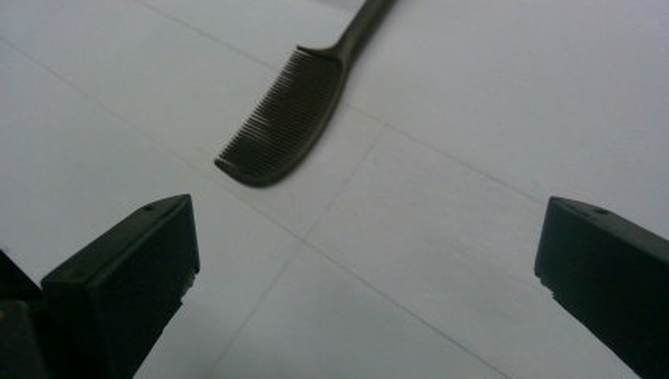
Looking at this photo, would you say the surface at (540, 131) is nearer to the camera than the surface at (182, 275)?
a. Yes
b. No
b. No
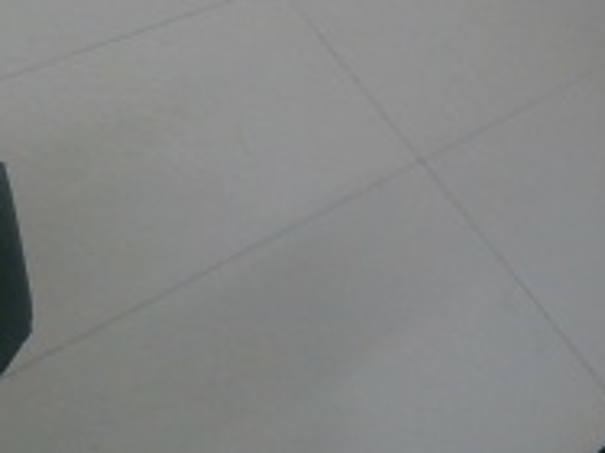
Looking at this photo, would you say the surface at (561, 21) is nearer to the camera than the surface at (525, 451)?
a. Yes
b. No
b. No
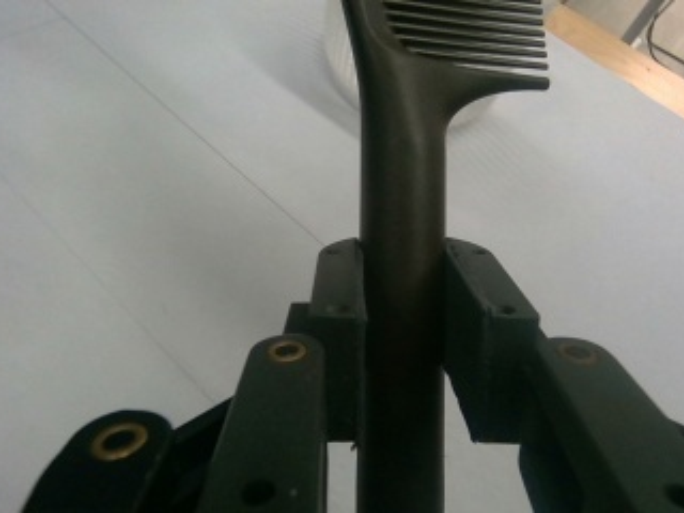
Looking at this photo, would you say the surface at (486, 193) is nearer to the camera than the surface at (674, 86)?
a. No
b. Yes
b. Yes
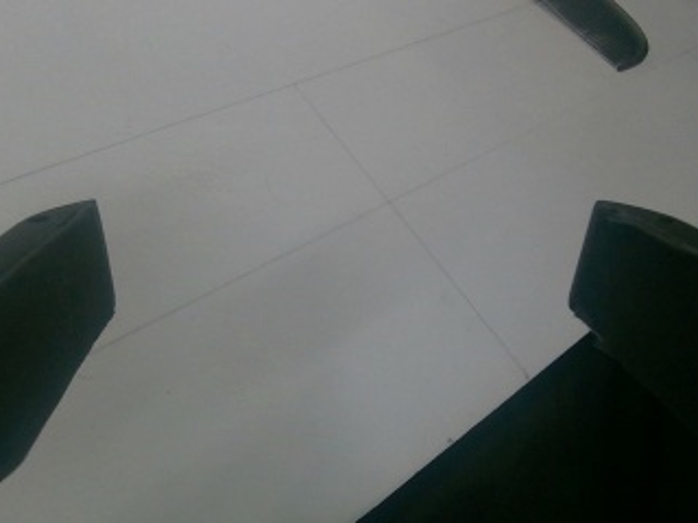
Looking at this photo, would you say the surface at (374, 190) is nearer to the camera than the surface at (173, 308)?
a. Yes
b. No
b. No
